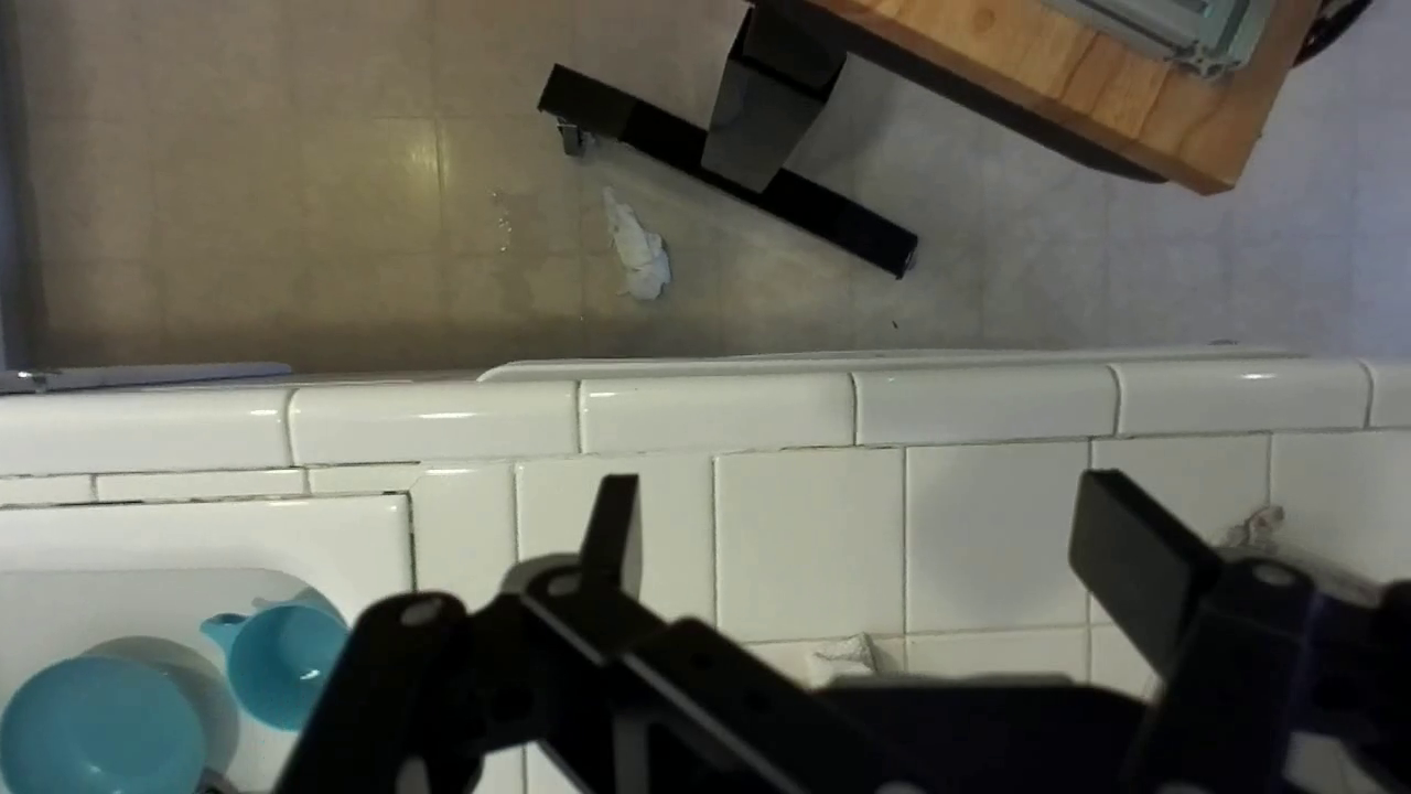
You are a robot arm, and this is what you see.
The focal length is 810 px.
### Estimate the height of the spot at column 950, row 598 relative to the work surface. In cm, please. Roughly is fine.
Roughly 0 cm.

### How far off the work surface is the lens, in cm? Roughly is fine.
Roughly 46 cm.

